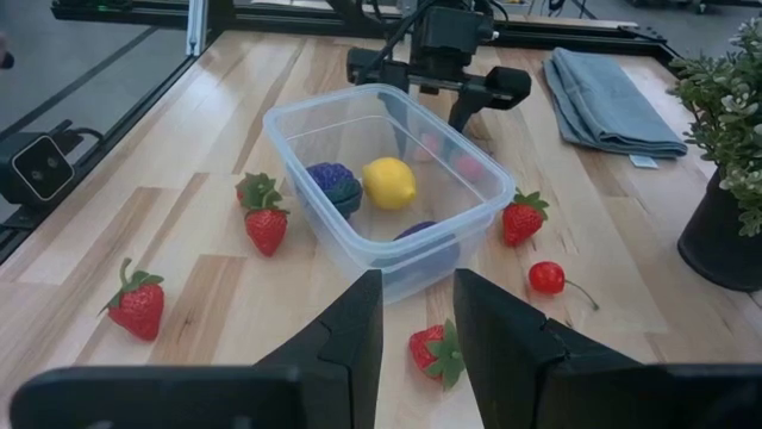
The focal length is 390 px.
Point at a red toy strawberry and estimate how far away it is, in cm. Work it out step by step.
Pixel: (136, 304)
Edges: (126, 329), (151, 274)
Apparent size = √((151 - 126)² + (329 - 274)²) = 60 px
True size ≈ 3.6 cm
Distance = focal length × true size / apparent size = 390 × 3.6 / 60 = 23.4 cm
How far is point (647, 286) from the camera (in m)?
0.30
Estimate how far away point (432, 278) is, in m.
0.28
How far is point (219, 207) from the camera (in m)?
0.34
